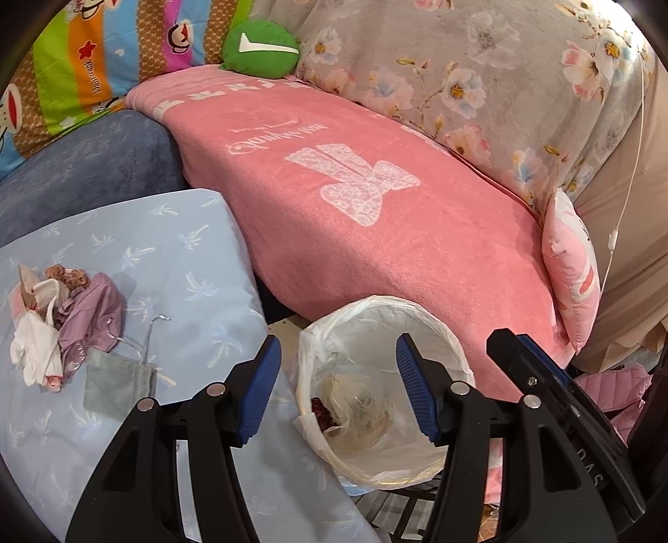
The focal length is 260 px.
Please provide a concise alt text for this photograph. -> Black gripper fingers with blue pads extend over a room containing fabric-covered furnishings, a lined bin and a small pile of cloth items.
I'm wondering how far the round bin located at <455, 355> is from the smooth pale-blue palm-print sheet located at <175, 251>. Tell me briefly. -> Straight line: 16.9 inches.
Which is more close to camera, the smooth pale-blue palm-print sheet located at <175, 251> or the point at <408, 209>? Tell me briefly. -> The smooth pale-blue palm-print sheet located at <175, 251> is the nearer one.
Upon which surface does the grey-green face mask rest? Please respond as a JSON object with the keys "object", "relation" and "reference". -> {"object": "grey-green face mask", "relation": "on", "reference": "pale blue patterned fabric"}
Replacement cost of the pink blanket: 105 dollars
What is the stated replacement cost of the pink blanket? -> 105 dollars
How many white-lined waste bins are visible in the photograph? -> One bin
